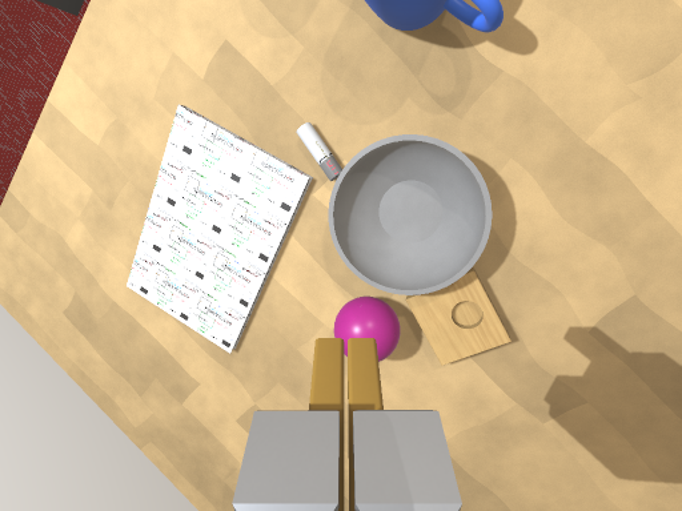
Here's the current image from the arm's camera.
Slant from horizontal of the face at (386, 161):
48 degrees
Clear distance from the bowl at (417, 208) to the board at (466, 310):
1.3 centimetres
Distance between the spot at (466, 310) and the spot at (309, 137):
19.4 centimetres
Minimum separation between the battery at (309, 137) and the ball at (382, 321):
10.2 centimetres
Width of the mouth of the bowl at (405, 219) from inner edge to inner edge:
11.1 centimetres
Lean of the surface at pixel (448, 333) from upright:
90 degrees
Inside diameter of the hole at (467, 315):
2.5 centimetres
